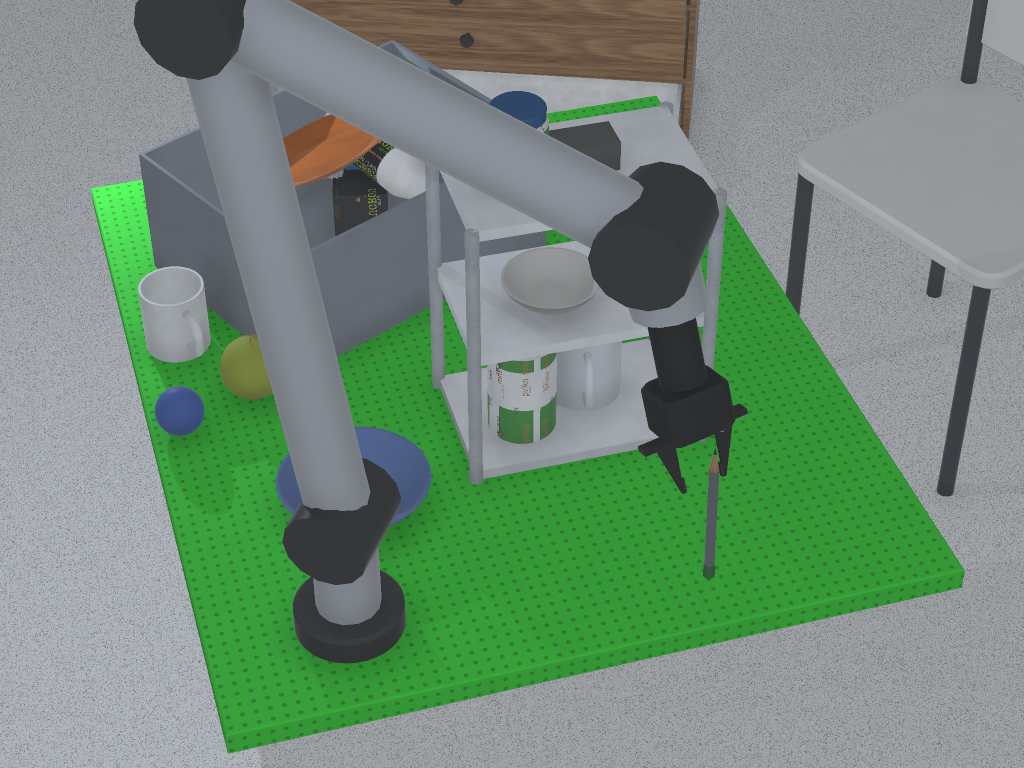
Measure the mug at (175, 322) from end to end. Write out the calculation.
Real span ≈ 11.5 cm
Edges: (168, 267), (181, 361)
Span in the image = √((181 − 168)² + (361 − 267)²) = 95 px
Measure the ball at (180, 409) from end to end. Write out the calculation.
Real span ≈ 5.5 cm
Edges: (162, 428), (196, 393)
Span in the image = √((196 − 162)² + (428 − 393)²) = 49 px
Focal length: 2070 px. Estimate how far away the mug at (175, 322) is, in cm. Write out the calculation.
Depth = focal length × real span ÷ span in the image = 2070 × 11.5 ÷ 95 = 250.6 cm
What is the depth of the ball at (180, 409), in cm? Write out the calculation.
Depth = focal length × real span ÷ span in the image = 2070 × 5.5 ÷ 49 = 232.3 cm
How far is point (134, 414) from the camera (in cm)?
357.3
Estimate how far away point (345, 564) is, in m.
2.025
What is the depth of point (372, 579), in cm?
208.7
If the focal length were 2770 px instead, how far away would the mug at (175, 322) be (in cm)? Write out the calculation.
Depth = focal length × real span ÷ span in the image = 2770 × 11.5 ÷ 95 = 335.3 cm
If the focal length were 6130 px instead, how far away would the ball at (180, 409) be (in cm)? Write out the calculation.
Depth = focal length × real span ÷ span in the image = 6130 × 5.5 ÷ 49 = 688.1 cm
